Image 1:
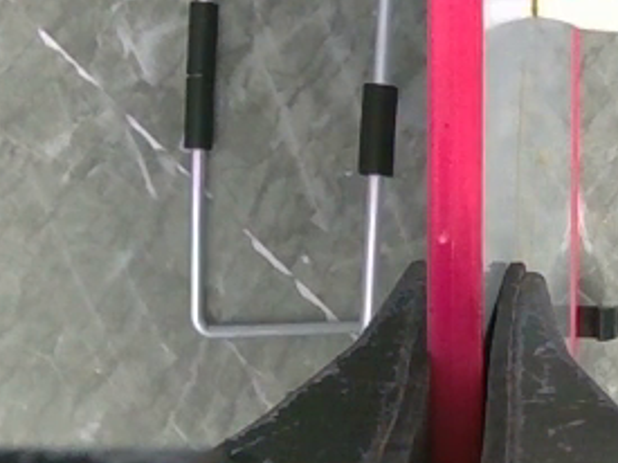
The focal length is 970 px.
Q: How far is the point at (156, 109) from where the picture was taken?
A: 36.0cm
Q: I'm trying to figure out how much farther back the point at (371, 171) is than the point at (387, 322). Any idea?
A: 26.1cm
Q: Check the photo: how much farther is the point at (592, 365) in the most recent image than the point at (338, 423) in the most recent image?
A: 32.4cm
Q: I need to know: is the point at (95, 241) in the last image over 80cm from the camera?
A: No
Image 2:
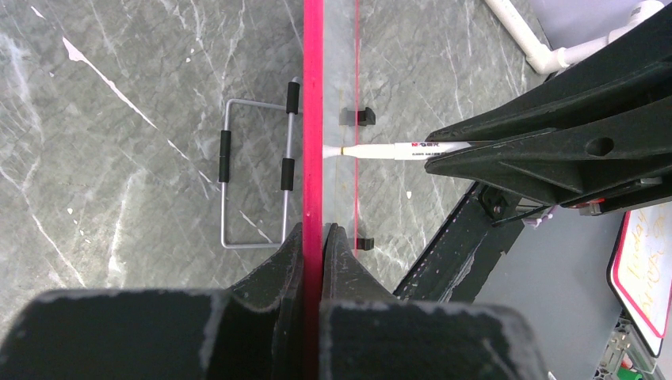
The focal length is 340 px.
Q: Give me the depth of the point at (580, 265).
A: 65.8cm
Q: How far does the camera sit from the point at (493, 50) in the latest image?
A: 54.4cm
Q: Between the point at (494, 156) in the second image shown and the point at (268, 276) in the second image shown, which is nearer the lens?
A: The point at (268, 276) in the second image shown
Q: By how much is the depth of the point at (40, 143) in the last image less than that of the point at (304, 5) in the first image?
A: 9.1cm
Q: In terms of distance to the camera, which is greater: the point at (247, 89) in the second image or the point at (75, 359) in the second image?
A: The point at (247, 89) in the second image
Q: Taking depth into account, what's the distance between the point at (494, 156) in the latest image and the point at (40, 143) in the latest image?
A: 34.4cm
